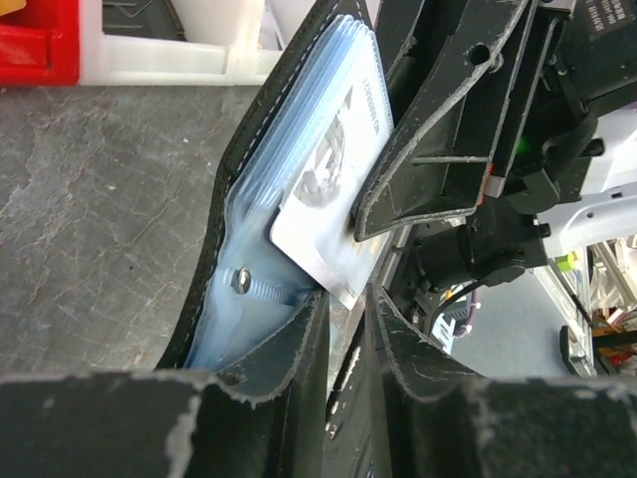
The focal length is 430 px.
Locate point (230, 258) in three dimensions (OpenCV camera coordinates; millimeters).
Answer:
(-20, 4, 101)

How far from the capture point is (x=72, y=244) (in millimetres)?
257

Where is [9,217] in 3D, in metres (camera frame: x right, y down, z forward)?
(-0.164, -0.011, 0.241)

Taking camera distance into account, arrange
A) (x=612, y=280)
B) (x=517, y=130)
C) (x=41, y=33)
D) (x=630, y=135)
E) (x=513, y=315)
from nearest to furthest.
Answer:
(x=517, y=130), (x=41, y=33), (x=630, y=135), (x=513, y=315), (x=612, y=280)

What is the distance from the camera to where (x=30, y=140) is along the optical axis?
260mm

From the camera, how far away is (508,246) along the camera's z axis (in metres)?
0.387

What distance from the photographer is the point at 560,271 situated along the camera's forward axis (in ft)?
2.835

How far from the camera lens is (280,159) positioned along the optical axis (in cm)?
9.8

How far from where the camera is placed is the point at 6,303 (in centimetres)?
22.8

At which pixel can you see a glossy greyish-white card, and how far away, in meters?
(326,214), 0.123 meters

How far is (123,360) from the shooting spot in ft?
0.840

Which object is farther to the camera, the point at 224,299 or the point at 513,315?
the point at 513,315

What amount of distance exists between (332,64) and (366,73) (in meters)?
0.016

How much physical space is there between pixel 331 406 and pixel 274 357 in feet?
0.935

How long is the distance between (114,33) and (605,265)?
137.5 cm

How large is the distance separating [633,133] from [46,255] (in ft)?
1.203

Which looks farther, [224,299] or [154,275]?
[154,275]

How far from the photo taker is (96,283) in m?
0.259
